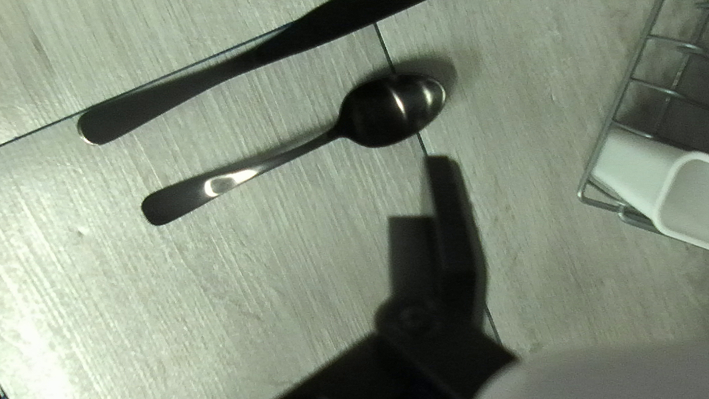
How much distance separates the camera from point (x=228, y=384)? I'd estimate 47.6 centimeters.
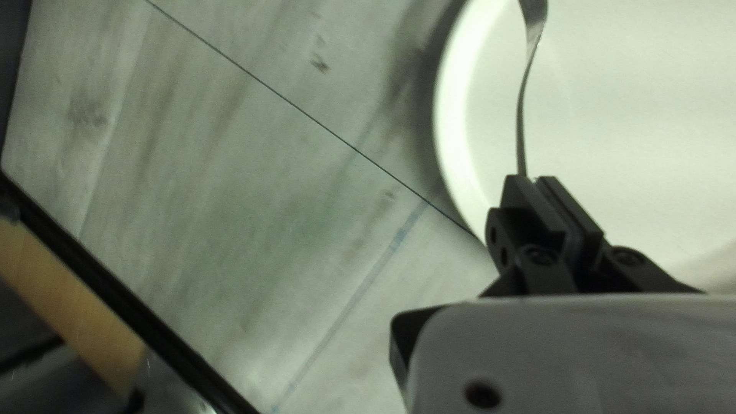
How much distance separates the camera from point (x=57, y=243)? I'd estimate 47.7 centimeters.
